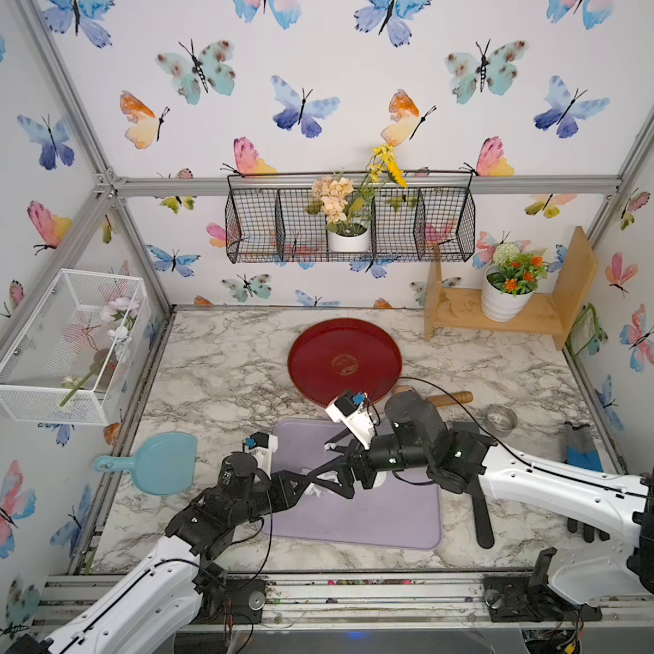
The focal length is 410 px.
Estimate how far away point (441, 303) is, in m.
1.150
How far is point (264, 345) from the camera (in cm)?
114.8
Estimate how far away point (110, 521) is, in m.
0.851
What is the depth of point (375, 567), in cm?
79.5
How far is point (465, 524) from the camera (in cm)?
84.5
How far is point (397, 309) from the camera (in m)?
1.246
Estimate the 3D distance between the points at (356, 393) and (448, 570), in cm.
43.9
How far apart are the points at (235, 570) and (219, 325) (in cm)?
65.5
